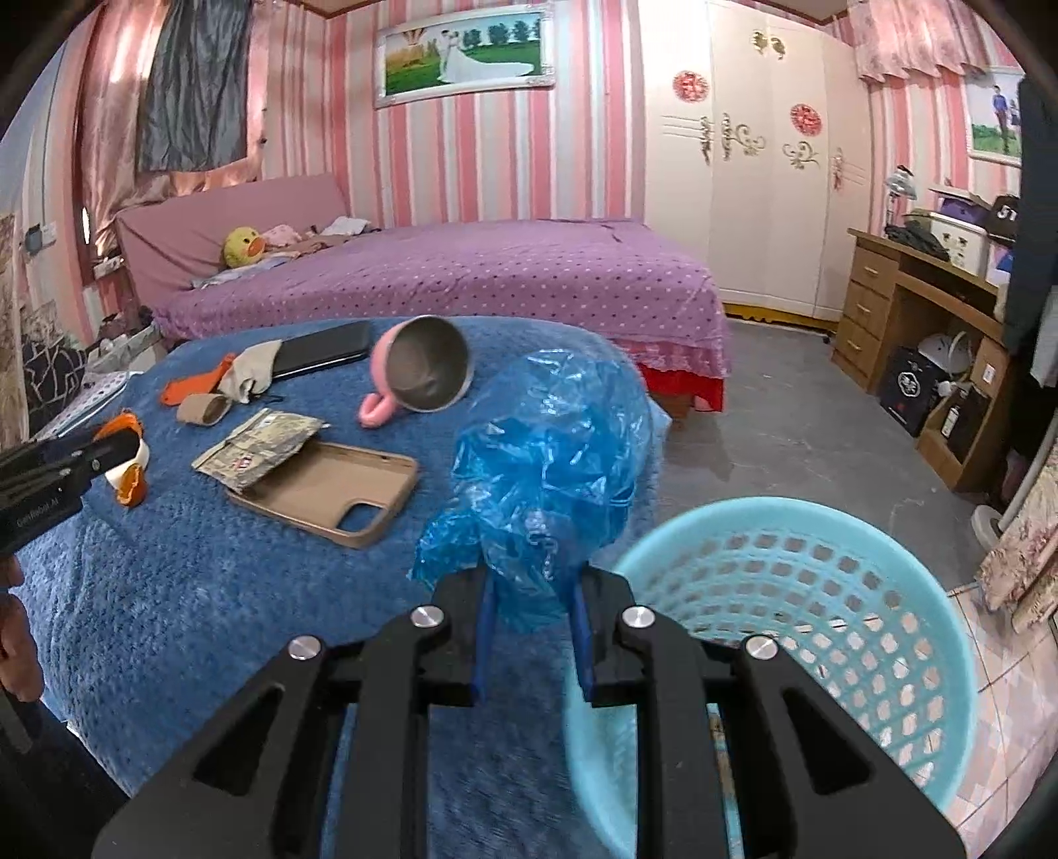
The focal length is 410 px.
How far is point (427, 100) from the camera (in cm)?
214.8
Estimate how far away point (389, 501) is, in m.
0.238
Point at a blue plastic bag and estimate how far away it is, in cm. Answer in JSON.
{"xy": [553, 445], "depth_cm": 10.2}
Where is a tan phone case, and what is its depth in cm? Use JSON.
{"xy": [325, 478], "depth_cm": 25.8}
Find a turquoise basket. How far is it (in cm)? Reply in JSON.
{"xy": [802, 573], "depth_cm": 23.5}
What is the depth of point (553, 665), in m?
0.156
